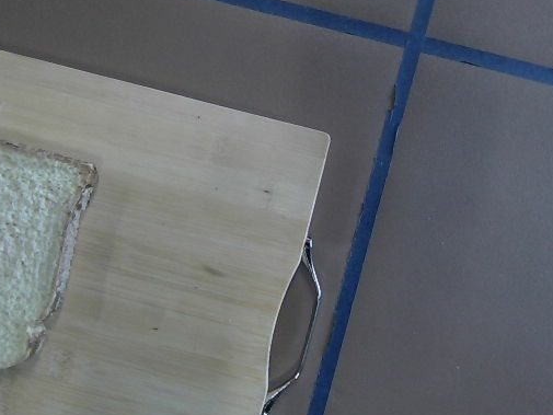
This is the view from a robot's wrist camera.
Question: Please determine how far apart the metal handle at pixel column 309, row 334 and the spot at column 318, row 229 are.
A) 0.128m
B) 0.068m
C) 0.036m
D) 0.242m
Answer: B) 0.068m

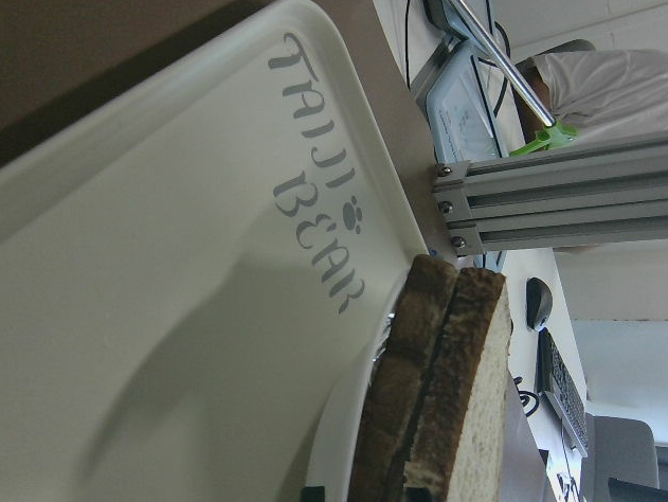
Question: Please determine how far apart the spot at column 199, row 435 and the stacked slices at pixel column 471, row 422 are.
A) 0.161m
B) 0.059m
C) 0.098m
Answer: C) 0.098m

